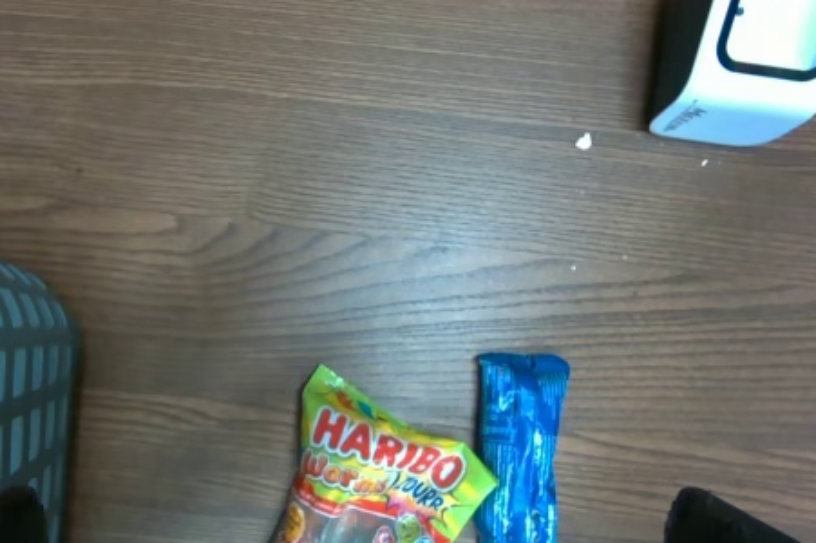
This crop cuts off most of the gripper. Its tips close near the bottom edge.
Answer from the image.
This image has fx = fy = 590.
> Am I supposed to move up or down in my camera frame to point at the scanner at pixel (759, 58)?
up
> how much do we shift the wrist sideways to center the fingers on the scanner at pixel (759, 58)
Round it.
right: 25cm
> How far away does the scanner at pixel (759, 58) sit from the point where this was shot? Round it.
about 35cm
